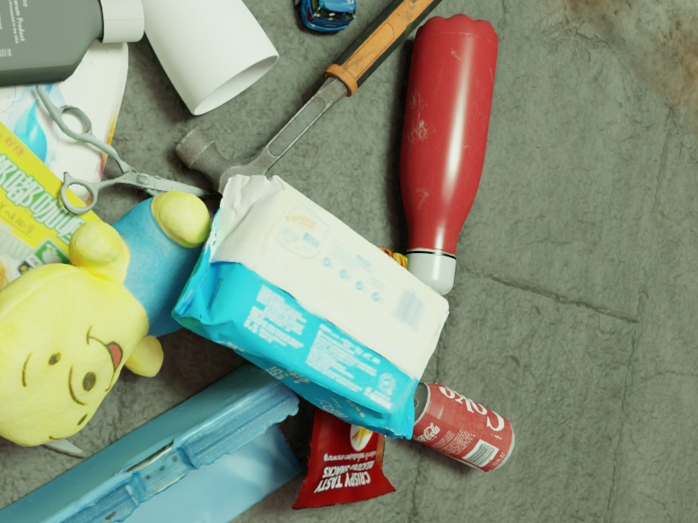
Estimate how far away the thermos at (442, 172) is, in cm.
71.4
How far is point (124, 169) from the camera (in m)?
0.621
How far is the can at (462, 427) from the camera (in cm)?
72.4
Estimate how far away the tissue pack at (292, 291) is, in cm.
57.8
